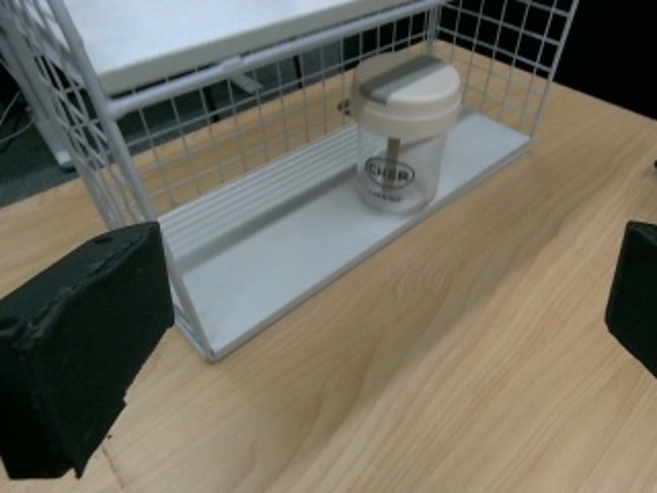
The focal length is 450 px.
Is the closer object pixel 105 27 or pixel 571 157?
pixel 105 27

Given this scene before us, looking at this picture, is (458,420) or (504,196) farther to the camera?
(504,196)

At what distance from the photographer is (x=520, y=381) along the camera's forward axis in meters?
0.290

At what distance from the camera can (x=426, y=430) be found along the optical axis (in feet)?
0.891

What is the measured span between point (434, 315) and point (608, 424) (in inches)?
5.13

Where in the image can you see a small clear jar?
[401, 134]

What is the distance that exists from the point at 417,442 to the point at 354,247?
0.508 ft

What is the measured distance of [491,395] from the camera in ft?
0.934

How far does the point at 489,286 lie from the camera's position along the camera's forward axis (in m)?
0.348

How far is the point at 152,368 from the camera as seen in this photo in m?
0.309

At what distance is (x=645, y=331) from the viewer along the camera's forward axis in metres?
0.075

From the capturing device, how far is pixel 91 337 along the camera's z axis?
6.6cm

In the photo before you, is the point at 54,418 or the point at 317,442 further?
the point at 317,442

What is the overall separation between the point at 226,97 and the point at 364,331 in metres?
1.767

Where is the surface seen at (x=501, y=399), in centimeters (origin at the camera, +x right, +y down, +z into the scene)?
(11.3, 10.0, 28.3)

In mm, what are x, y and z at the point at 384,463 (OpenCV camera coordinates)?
(33, 128, 260)

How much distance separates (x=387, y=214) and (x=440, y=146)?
8.0cm

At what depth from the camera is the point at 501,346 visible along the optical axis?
310 millimetres
